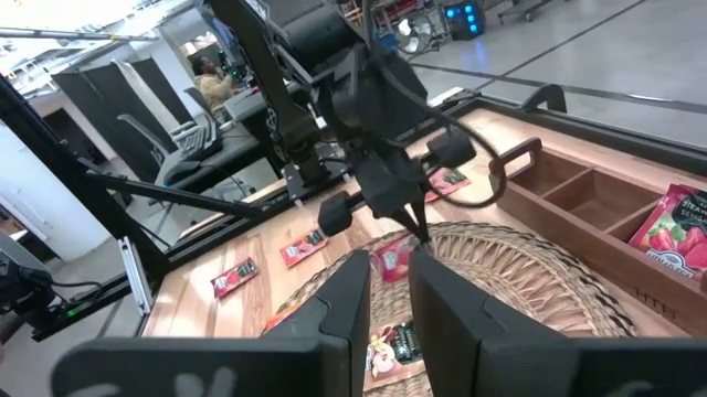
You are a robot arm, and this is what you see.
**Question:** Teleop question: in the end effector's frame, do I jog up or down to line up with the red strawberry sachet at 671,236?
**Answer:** down

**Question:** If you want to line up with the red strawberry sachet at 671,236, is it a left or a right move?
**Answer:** right

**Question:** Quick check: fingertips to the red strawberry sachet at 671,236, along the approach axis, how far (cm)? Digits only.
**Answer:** 14.9

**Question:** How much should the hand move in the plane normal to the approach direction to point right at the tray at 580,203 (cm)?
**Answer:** right by 22.8 and down by 8.0

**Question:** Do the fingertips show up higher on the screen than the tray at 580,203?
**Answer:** No

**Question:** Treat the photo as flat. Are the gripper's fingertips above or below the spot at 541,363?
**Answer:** Above

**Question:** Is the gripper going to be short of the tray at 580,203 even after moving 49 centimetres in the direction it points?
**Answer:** No

